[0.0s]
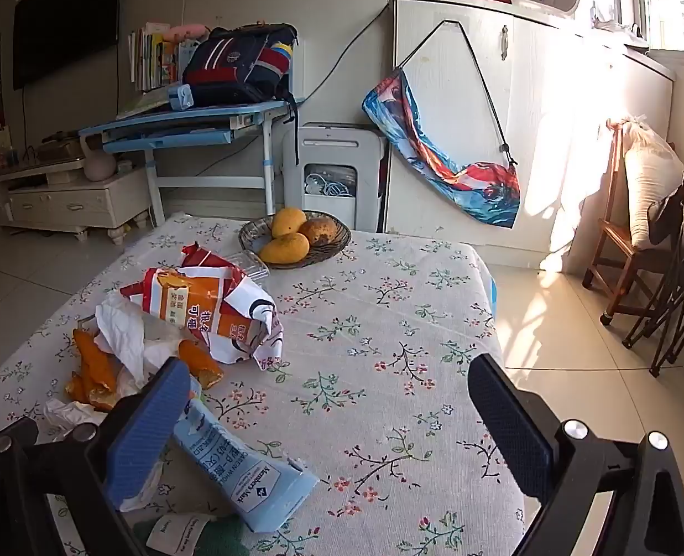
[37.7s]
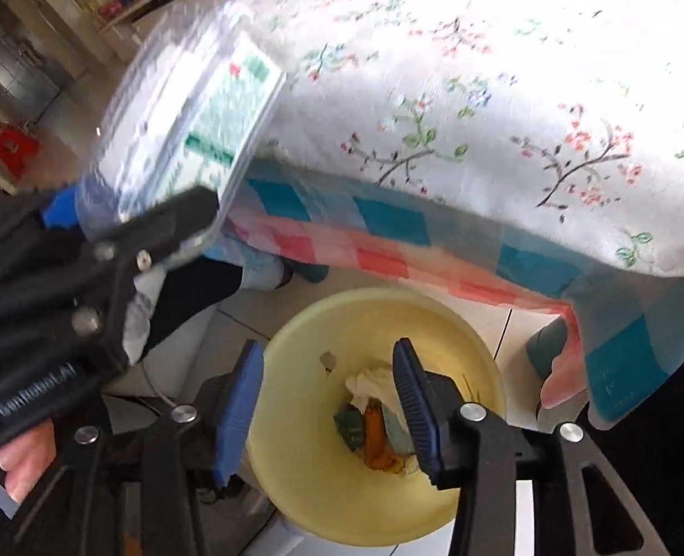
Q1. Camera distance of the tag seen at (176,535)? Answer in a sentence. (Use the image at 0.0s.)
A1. I'd say 12.8 centimeters.

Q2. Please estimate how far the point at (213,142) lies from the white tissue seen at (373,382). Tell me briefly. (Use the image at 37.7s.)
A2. Somewhere around 40.1 centimeters.

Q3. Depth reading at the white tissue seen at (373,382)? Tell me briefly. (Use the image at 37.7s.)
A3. 45.0 centimeters from the camera.

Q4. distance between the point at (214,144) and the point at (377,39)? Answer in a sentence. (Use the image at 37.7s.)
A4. I'd say 11.7 centimeters.

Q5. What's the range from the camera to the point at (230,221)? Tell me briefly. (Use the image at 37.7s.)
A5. 40.8 centimeters or so.

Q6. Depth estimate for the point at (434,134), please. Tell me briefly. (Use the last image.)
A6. 13.0 centimeters or so.

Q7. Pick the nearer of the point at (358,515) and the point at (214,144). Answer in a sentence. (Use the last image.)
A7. That would be the point at (214,144).

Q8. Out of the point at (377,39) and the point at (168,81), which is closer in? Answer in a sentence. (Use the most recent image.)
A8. The point at (168,81) is closer.

